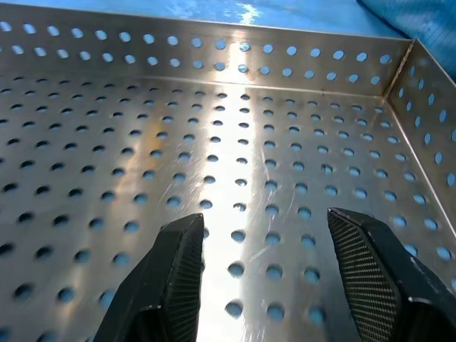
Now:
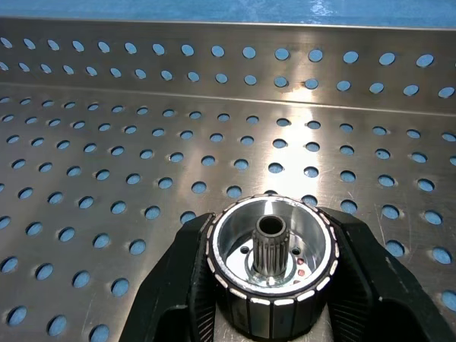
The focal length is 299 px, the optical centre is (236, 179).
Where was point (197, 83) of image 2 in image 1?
[135, 65]
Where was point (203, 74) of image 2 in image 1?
[140, 57]
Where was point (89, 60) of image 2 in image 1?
[38, 42]
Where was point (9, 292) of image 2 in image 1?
out of view
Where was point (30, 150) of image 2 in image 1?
out of view
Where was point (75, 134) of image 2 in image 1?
[27, 102]
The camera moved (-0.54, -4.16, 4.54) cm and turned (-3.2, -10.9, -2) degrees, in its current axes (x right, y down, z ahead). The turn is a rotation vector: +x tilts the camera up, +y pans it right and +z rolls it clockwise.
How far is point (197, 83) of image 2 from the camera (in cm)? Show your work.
Match in image 1: (135, 65)
Lens distortion: small
With the camera's turn undone = (135, 65) rotated by (3.2, 10.9, 2) degrees = (198, 48)
Parallax in y = 48 − 83 = -35 px
Pixels from centre = 48 − 179 = -131 px
Depth = (focal length × move down − pixels from centre × move ahead) ÷ parallax = (299 × (-4.16) − (-131) × 4.54) ÷ (-35) = (-1243.84 − (-594.74)) ÷ (-35) = -649.1 ÷ (-35) = 18.5 cm
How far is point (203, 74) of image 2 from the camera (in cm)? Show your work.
Match in image 1: (140, 57)
Lens distortion: small
With the camera's turn undone = (140, 57) rotated by (3.2, 10.9, 2) degrees = (203, 40)
Parallax in y = 40 − 74 = -34 px
Pixels from centre = 40 − 179 = -139 px
Depth = (focal length × move down − pixels from centre × move ahead) ÷ parallax = (299 × (-4.16) − (-139) × 4.54) ÷ (-34) = (-1243.84 − (-631.06)) ÷ (-34) = -612.78 ÷ (-34) = 18.0 cm
